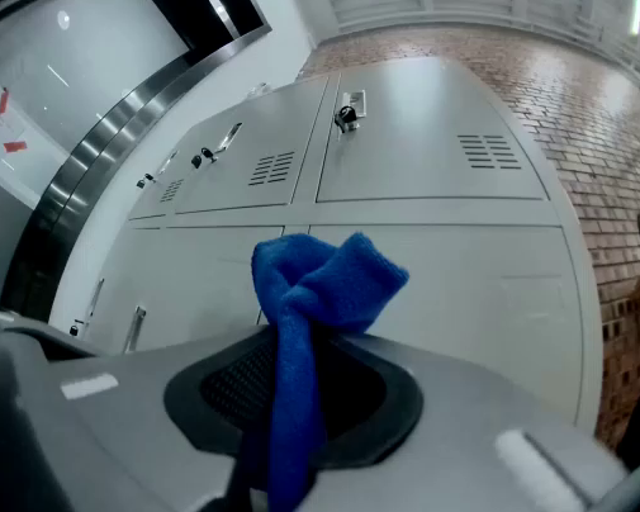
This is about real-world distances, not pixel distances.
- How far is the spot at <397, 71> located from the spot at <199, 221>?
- 50.8 cm.
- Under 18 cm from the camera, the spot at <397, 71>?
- Nope.
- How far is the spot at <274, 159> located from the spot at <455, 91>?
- 33.8 cm.
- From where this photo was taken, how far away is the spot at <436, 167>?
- 18.3 cm.
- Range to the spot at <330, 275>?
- 10.1 cm.
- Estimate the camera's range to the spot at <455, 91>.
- 22.3 cm.
